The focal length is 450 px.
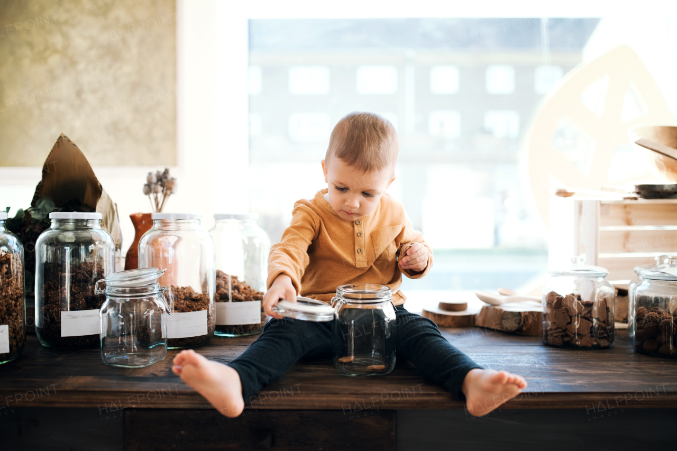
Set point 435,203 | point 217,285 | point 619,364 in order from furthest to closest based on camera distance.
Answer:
point 435,203 → point 217,285 → point 619,364

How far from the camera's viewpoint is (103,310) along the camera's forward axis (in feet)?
2.77

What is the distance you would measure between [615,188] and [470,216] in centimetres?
84

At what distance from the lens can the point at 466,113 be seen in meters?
2.25

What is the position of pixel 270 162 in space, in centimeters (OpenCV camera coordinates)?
(-34, -32, 227)

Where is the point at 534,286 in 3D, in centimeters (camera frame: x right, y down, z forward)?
(86, 26, 196)

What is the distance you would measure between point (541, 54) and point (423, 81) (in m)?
0.60

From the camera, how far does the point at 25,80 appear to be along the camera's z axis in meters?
2.03

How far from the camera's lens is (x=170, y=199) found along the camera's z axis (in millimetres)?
2014

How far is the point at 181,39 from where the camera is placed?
1979 millimetres

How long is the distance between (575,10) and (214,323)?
2.28 metres

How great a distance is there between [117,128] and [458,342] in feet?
5.71

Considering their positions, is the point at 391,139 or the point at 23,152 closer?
the point at 391,139

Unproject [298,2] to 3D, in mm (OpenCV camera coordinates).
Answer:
(-194, -1066, 2162)

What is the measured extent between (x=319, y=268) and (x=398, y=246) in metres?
0.21

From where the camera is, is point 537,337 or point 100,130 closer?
point 537,337

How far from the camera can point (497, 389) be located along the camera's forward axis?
660 mm

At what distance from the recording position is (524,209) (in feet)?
7.46

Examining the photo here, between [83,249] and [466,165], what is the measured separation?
1.80 m

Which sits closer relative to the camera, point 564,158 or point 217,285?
point 217,285

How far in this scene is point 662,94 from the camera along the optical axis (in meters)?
1.83

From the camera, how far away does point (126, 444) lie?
2.39 ft

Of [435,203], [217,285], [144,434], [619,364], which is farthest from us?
[435,203]
